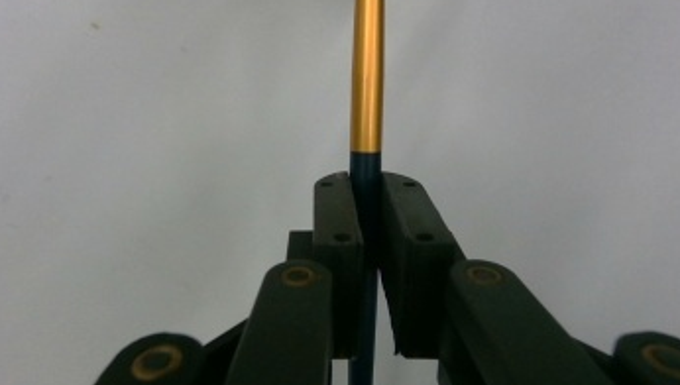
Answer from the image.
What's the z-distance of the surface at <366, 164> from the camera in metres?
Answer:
About 0.093m.
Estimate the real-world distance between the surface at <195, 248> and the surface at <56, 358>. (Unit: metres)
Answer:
About 0.066m.
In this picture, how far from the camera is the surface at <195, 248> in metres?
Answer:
About 0.163m.
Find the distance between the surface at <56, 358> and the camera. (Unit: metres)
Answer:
About 0.159m.
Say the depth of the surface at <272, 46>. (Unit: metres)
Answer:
About 0.166m.
